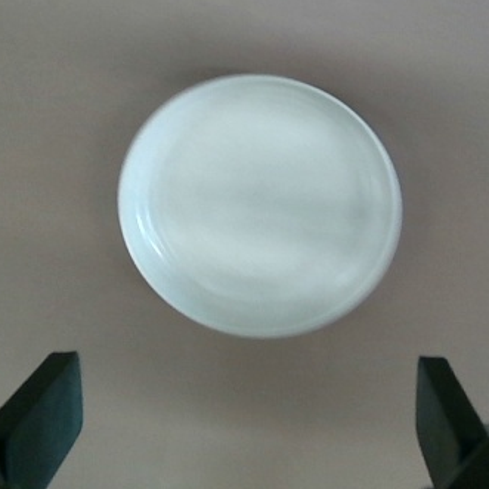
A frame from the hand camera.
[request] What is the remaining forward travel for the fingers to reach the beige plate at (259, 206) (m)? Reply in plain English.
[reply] Moving straight along its axis, the tool tip reaches the level of the beige plate at (259, 206) after 0.264 m.
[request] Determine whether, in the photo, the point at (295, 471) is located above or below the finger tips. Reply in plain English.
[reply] In the photo, the point at (295, 471) is below the finger tips.
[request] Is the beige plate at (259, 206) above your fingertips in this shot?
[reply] Yes.
